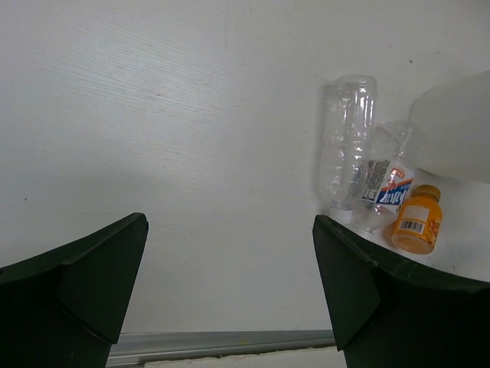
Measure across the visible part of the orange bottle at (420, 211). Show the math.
Physical span ≈ 12.5 cm
Edges: (409, 252), (428, 185)
Span in pixels = sqrt((428 - 409)^2 + (252 - 185)^2) = 70 px
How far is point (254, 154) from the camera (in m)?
0.415
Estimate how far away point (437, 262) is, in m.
0.600
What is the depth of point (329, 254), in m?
0.122
